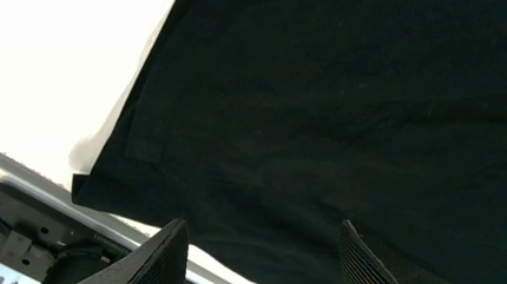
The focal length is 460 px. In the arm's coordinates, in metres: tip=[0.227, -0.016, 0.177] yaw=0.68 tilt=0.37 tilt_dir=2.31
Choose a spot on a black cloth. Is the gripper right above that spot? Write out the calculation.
Black cloth: at (337, 73)
Where the gripper would land: (269, 80)
Error right in the picture ≈ 0.043 m
Error up in the picture ≈ 0.005 m
Picture right, in the arm's axes = (cos(yaw), sin(yaw)) = (cos(0.68), sin(0.68)) = (0.778, 0.629)
Picture up, in the arm's axes = (-sin(yaw), cos(yaw)) = (-0.629, 0.778)
Move = error right × picture right + error up × picture up = 0.043 × (0.778, 0.629) + 0.005 × (-0.629, 0.778) = (0.030, 0.031) m
Goal = tip + move = (0.227, -0.016) + (0.030, 0.031) = (0.257, 0.015) m
Distance to move = √(0.030² + 0.031²) = 0.043 m
Lined up (within 0.02 m)? 0.043 ≥ 0.02, so no
